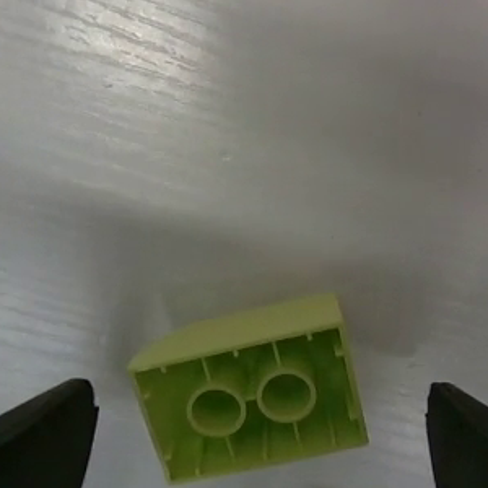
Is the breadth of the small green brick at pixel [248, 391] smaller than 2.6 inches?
Yes

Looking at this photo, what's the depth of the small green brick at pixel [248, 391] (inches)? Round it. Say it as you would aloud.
Six inches

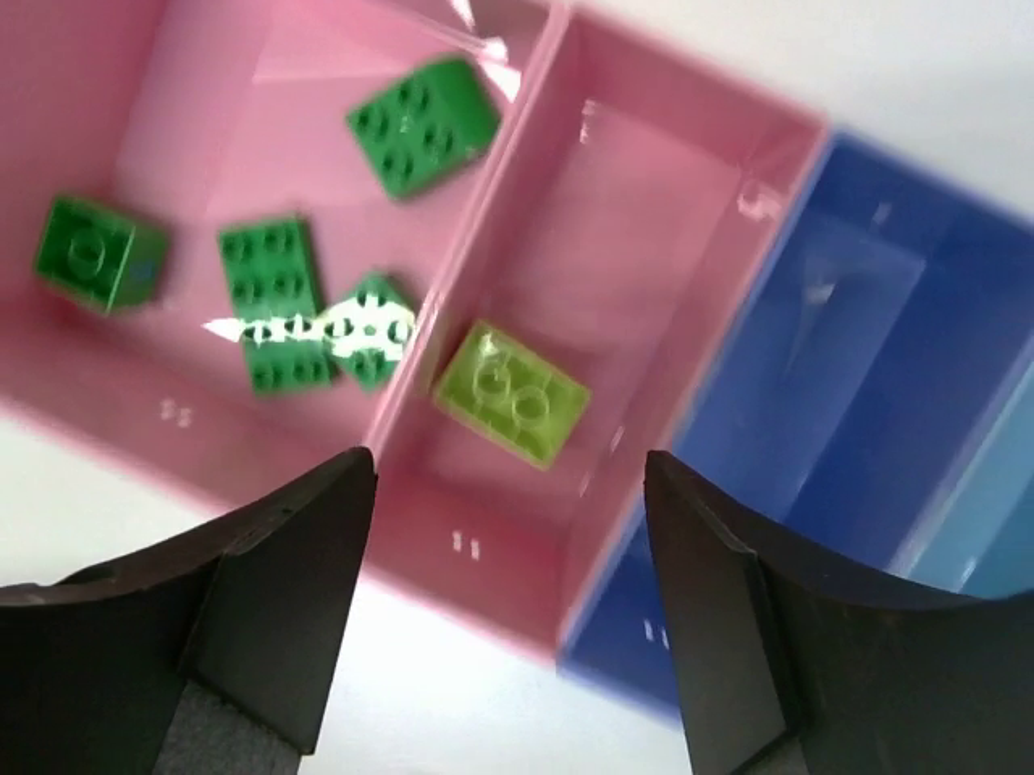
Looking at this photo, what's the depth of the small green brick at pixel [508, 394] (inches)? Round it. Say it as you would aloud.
Nine inches

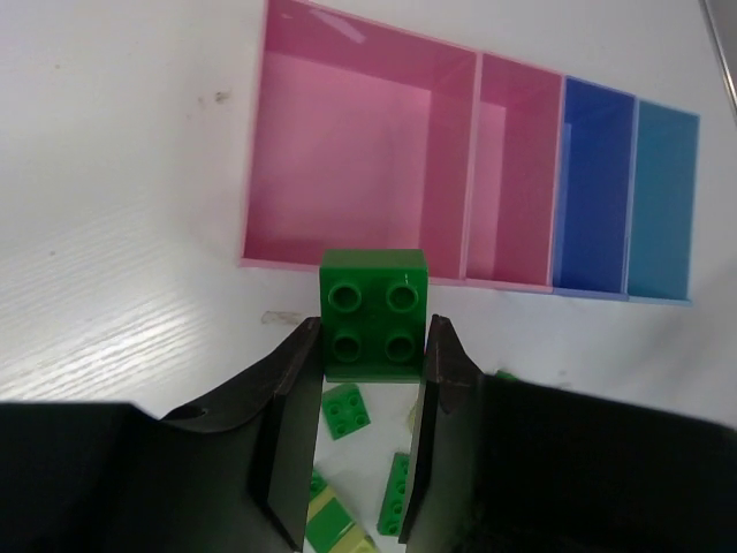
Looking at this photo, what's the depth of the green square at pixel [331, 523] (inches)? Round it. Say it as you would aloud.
Twelve inches

